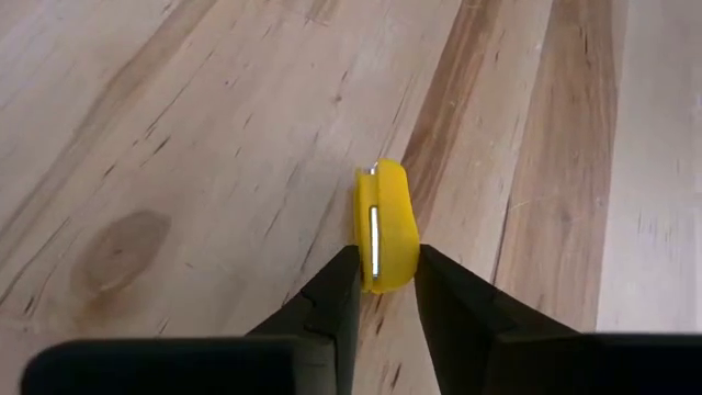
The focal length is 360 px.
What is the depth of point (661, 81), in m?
0.18
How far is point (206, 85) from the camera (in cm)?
12.2
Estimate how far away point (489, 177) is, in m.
0.14
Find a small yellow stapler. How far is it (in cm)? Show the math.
Pixel: (382, 240)
Edges: (376, 162), (394, 289)
Size in pixels = sqrt((394 - 376)^2 + (289 - 162)^2) = 128 px
Actual size ≈ 3.8 cm
Depth = focal length * actual size / size in pixels = 360 * 3.8 / 128 = 10.7 cm
